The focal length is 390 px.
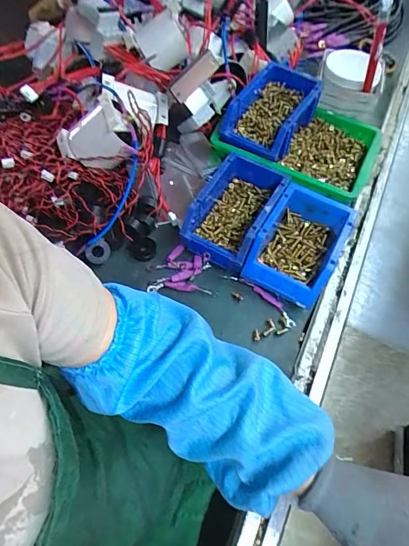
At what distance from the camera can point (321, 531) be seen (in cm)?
42.0

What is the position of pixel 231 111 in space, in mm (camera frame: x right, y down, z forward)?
(43, -255, 609)

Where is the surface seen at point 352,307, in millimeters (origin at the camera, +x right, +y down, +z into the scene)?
(221, 51, 575)

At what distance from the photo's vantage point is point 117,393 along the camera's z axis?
0.326m

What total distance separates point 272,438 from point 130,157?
0.394m

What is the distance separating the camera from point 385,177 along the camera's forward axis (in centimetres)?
74.7

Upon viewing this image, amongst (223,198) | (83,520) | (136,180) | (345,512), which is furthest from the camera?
(223,198)

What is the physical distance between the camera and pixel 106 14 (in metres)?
0.645

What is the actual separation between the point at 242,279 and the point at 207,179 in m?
0.178

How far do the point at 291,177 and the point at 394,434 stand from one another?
372mm

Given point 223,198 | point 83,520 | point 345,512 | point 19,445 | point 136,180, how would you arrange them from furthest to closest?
point 223,198 > point 136,180 > point 83,520 > point 345,512 > point 19,445

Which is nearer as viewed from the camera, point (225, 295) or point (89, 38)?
point (225, 295)

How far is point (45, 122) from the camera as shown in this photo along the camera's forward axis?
61.1cm

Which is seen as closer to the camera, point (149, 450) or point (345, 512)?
point (345, 512)

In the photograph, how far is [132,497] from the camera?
0.466 m

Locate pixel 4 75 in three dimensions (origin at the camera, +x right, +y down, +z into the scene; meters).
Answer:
(-0.366, -0.361, 0.705)

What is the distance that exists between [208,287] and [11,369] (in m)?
0.330

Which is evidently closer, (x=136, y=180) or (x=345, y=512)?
(x=345, y=512)

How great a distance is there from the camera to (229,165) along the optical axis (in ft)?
1.960

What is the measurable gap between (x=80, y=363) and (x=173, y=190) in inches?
15.08

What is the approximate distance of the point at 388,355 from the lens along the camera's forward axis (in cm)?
53.5

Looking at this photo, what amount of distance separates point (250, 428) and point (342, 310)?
0.307 metres

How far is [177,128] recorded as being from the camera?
0.687m
